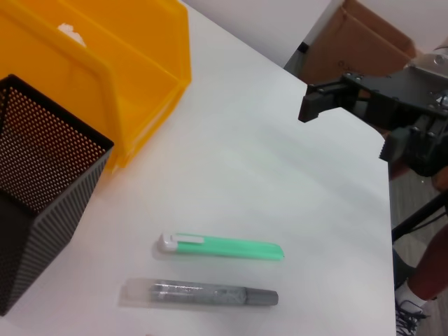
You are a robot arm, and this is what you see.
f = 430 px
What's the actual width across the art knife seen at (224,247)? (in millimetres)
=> 16 millimetres
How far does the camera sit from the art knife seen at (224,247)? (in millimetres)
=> 372 millimetres
